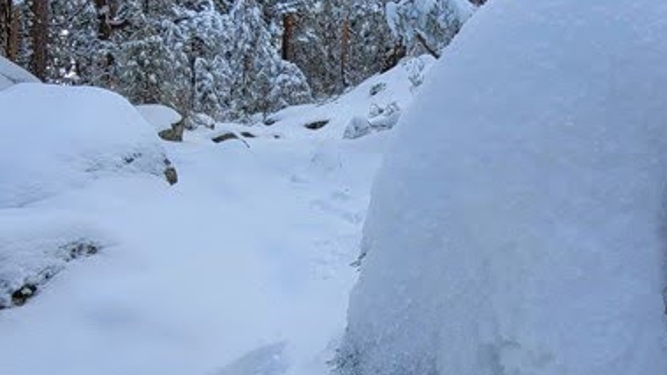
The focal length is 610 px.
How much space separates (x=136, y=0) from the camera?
12.8 m

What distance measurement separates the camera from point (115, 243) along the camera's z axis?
5.22m

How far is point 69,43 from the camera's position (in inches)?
737

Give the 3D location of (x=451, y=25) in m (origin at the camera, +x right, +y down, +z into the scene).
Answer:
(0.83, -1.11, 4.22)

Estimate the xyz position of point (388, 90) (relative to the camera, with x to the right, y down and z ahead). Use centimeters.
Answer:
(134, -223, 1434)

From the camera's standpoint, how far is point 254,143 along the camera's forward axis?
36.1ft

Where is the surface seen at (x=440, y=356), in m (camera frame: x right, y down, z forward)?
(0.22, 0.34, 1.17)

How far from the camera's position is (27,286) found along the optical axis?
14.5ft

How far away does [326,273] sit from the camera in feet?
19.2

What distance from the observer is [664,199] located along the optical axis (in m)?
1.09

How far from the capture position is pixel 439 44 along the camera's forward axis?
179 inches

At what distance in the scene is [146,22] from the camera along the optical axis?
1277cm
